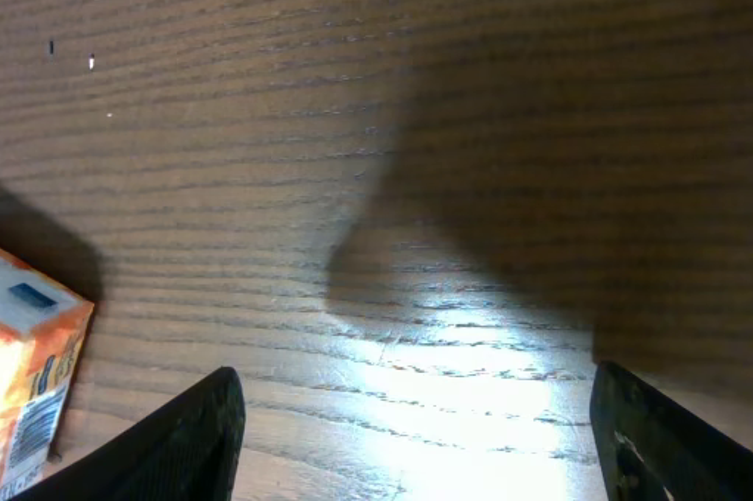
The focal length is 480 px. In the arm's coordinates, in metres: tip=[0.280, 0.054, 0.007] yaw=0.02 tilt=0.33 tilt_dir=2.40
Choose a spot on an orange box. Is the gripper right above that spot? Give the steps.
Orange box: at (15, 319)
Where the gripper would land: (429, 361)
Offset right in the picture ≈ -0.102 m
Offset up in the picture ≈ 0.008 m
Picture right, in the arm's axes = (cos(yaw), sin(yaw)) = (cos(0.02), sin(0.02)) = (1.000, 0.020)
Picture up, in the arm's axes = (-sin(yaw), cos(yaw)) = (-0.020, 1.000)
Move = offset right * picture right + offset up * picture up = -0.102 * (1.000, 0.020) + 0.008 * (-0.020, 1.000) = (-0.102, 0.006) m
New position = tip + move = (0.280, 0.054) + (-0.102, 0.006) = (0.178, 0.060) m
Distance to move = sqrt((-0.102)^2 + 0.006^2) = 0.102 m
Lined up (within 0.02 m)? 0.102 >= 0.02, so no
